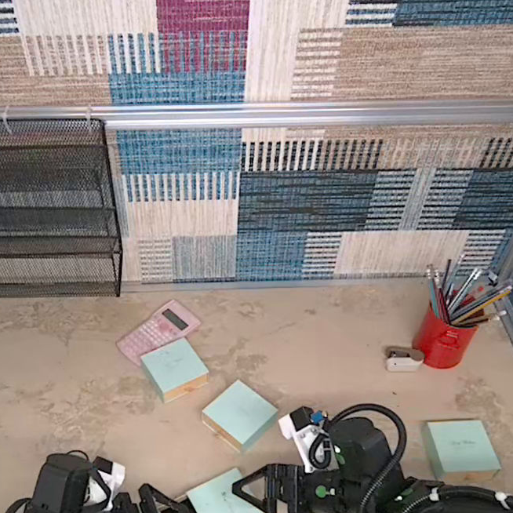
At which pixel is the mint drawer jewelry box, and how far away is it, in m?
(462, 445), 0.959 m
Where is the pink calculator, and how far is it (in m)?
(172, 322), 1.147 m
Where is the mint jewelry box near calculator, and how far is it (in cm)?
(174, 370), 105.4 cm
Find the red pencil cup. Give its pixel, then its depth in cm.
(440, 343), 104.1 cm
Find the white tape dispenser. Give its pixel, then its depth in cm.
(403, 358), 108.6 cm
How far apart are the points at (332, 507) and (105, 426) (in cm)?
42.5
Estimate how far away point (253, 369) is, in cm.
109.8
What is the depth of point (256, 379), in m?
1.081
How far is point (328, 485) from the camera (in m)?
0.777
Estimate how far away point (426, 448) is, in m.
0.990
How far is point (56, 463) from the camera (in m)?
0.717
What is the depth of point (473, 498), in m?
0.616
